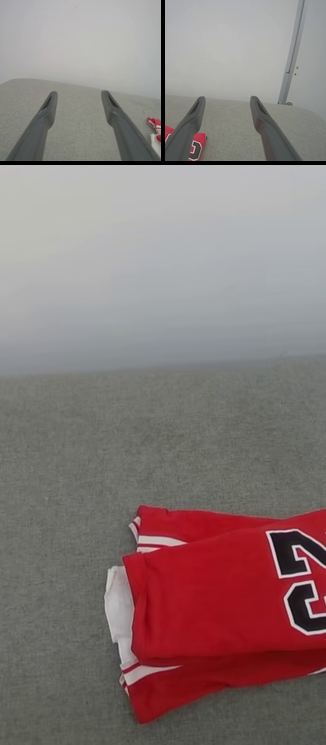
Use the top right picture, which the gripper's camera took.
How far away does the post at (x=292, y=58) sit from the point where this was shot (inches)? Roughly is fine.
24 in
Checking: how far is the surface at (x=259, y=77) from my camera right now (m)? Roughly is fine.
0.64 m
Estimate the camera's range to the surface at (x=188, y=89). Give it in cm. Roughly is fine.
65 cm
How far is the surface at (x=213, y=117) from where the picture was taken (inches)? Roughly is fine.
15 in
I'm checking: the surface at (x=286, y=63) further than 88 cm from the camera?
nope
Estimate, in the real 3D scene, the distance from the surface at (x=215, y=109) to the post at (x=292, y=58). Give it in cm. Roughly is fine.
46 cm
